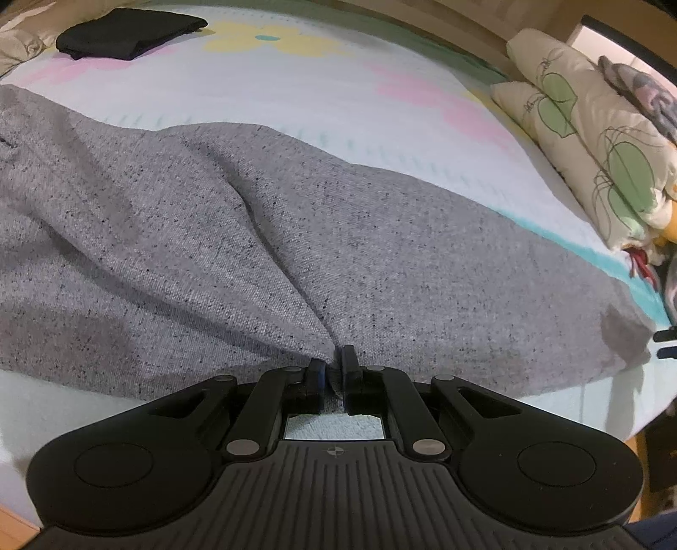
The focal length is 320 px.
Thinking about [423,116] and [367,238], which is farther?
[423,116]

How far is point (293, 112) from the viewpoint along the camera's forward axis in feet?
0.977

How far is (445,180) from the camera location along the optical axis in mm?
302

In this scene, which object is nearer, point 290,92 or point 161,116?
point 161,116

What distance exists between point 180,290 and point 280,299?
0.046 metres

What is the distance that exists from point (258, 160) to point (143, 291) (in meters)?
0.103

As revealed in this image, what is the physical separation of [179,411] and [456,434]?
73 millimetres

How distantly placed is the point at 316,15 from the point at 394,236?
868 millimetres

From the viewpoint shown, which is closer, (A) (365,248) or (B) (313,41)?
(A) (365,248)

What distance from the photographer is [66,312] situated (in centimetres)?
11.2

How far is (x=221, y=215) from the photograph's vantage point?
158mm

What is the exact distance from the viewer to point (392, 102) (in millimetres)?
391

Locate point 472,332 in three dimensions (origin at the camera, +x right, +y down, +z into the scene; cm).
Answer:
(8.0, 2.7, 17.2)

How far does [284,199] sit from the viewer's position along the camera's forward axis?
17.1 cm

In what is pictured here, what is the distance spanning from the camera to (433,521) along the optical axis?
0.040 meters

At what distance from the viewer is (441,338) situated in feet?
0.537

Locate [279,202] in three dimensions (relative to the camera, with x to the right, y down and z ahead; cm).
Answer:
(-3.1, -4.5, 16.8)

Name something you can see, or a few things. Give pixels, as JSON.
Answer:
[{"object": "folded black garment", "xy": [126, 33]}]
